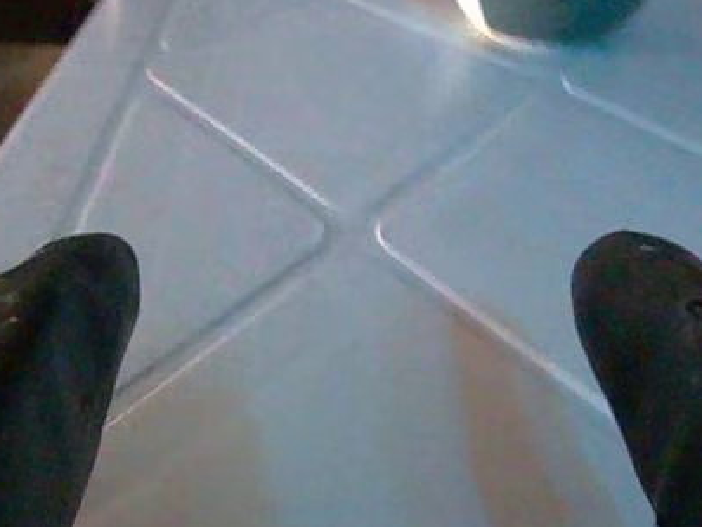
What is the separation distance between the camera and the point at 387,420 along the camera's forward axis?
14.1cm

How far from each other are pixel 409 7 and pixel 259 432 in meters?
0.224

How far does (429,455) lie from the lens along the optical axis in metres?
0.136

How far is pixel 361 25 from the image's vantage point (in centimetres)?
28.7

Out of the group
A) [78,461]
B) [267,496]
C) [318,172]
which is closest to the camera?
[78,461]

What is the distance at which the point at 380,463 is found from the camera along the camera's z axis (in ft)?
0.437

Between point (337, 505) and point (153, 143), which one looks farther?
point (153, 143)

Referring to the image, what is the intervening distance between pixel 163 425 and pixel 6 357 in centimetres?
7.2

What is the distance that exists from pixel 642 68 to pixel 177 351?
216 mm

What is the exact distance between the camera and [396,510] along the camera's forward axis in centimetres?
12.6

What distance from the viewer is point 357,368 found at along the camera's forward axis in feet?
0.492

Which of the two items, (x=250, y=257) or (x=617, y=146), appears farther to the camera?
(x=617, y=146)

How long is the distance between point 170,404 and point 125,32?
0.182 m

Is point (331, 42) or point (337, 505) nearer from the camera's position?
point (337, 505)

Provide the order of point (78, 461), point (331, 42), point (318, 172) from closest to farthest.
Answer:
point (78, 461), point (318, 172), point (331, 42)

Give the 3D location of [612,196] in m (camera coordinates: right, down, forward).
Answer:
(0.076, -0.019, 0.208)

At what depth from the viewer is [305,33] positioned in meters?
0.276

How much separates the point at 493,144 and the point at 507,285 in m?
0.066

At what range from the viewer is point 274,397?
142mm

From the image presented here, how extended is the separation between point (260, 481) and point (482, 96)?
6.57 inches

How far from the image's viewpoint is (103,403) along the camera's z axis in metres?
0.088

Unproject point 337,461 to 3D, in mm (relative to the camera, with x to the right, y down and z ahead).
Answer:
(-3, 37, 132)

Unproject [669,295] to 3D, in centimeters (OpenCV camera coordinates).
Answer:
(3.7, 0.4, 8.3)
